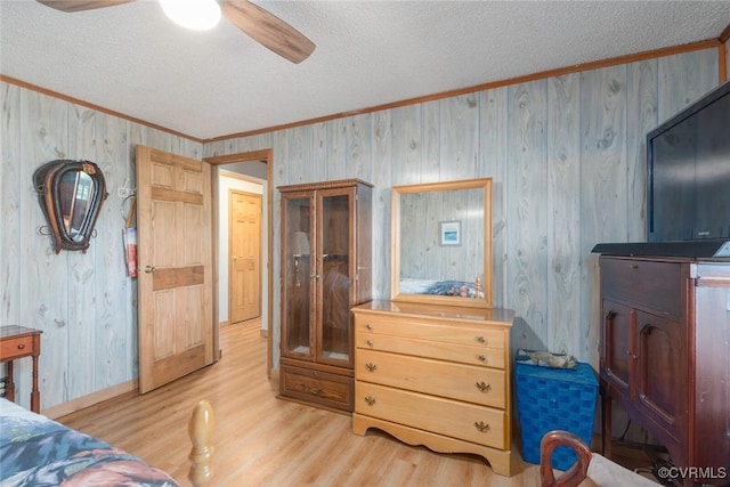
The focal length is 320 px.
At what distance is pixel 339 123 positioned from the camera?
112 inches

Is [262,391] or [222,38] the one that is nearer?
[222,38]

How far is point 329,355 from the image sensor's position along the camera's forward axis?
2.53 metres

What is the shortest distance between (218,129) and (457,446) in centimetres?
333

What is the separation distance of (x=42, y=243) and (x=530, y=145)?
3564 mm

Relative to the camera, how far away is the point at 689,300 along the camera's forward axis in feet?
3.61

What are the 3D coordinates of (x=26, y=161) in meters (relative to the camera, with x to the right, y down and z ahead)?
(-2.40, -0.58, 2.28)

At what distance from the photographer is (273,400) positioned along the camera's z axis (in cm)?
267

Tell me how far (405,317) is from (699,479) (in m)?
1.34

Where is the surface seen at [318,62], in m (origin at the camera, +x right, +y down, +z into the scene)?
(-0.29, -1.13, 2.01)

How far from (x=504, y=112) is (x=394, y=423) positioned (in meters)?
2.23

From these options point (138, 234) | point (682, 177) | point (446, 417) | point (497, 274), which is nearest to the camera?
point (682, 177)

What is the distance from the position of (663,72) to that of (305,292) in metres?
2.79

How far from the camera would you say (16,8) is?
154 cm

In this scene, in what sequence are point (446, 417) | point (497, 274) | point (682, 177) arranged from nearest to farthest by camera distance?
point (682, 177)
point (446, 417)
point (497, 274)

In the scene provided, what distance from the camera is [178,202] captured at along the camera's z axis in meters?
3.14

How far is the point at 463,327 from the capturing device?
73.8 inches

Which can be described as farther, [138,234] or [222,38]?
[138,234]

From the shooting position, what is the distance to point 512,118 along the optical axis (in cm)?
224

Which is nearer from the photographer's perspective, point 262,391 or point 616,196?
point 616,196

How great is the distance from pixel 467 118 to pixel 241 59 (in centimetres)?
158

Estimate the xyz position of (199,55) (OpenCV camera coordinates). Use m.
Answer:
(-1.00, -1.13, 1.93)

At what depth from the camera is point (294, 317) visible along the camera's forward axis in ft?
8.84
